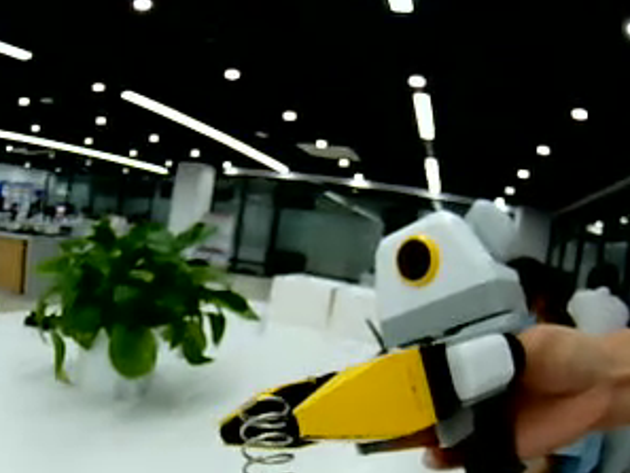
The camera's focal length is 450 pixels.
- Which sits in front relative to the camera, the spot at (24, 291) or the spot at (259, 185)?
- the spot at (24, 291)
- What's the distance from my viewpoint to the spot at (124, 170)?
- 5.81 m
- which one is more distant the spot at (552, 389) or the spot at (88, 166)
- the spot at (88, 166)
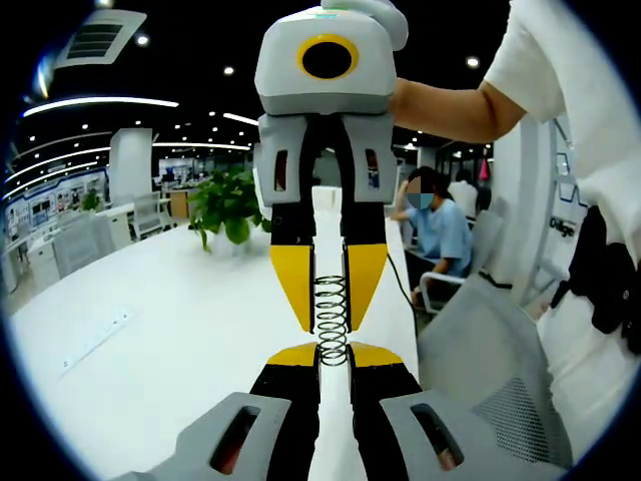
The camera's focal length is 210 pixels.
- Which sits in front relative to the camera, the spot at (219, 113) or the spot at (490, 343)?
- the spot at (490, 343)
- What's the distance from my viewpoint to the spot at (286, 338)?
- 0.35 m
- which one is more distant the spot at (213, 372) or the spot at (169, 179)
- the spot at (169, 179)
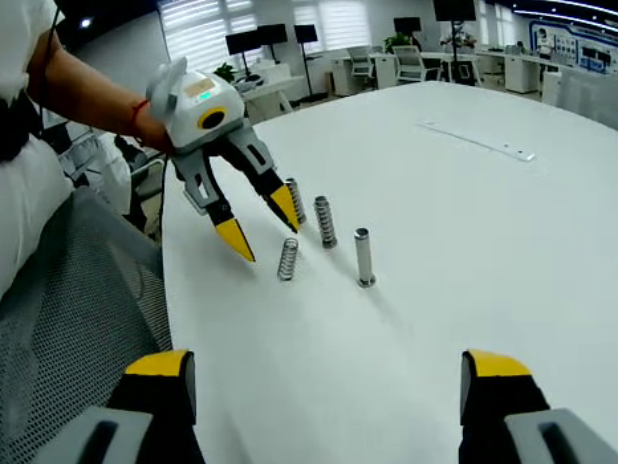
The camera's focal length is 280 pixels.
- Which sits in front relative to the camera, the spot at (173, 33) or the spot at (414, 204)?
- the spot at (414, 204)
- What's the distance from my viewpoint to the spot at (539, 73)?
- 3.46 m
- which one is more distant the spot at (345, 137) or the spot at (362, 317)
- the spot at (345, 137)
